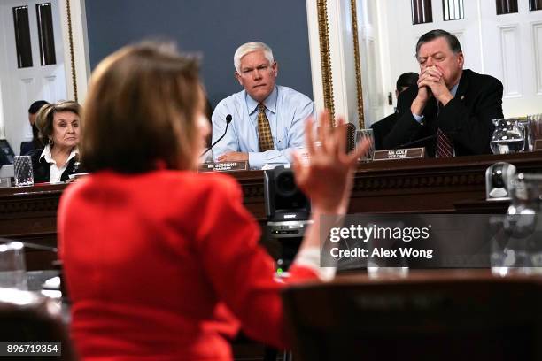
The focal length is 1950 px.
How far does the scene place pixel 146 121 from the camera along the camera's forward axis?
111 inches

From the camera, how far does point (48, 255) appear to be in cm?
777

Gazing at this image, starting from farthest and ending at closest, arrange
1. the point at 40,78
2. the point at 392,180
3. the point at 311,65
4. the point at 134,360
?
the point at 40,78 → the point at 311,65 → the point at 392,180 → the point at 134,360

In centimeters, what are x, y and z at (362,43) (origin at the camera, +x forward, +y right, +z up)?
(1291, 61, 90)

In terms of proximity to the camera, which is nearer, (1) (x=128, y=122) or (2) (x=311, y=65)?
(1) (x=128, y=122)

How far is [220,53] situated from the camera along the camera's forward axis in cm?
1230

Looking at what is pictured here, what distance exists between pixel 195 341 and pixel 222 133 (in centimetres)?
695

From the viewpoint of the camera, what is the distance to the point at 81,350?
2.83 metres

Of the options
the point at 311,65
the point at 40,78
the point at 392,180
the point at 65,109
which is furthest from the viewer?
the point at 40,78

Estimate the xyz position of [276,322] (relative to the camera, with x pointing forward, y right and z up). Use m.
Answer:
(2.72, 0.01, -0.20)

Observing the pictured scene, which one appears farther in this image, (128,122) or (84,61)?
(84,61)

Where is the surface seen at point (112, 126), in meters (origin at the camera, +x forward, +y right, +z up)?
(2.84, -0.23, 0.08)

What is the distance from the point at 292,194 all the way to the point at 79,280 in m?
2.54

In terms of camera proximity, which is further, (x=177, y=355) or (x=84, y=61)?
(x=84, y=61)

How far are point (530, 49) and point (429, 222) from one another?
23.4ft

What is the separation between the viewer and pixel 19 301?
9.03 ft

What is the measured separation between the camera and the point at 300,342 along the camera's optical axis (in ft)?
8.38

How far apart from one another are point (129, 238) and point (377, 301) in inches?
21.0

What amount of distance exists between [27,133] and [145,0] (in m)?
4.95

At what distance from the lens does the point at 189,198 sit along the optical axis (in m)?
2.75

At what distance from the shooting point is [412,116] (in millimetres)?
8336

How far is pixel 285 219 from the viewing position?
541 centimetres

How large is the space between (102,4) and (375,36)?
206 centimetres
